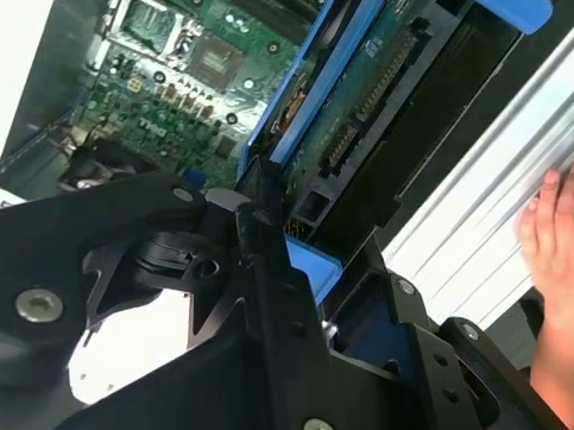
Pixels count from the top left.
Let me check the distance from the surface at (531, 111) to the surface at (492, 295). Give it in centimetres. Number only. 23.0
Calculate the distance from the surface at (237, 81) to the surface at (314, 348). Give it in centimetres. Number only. 38.6
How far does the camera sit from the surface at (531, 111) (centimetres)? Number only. 47.5
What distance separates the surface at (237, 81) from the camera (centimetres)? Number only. 43.5
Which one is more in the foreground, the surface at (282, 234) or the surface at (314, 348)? surface at (314, 348)
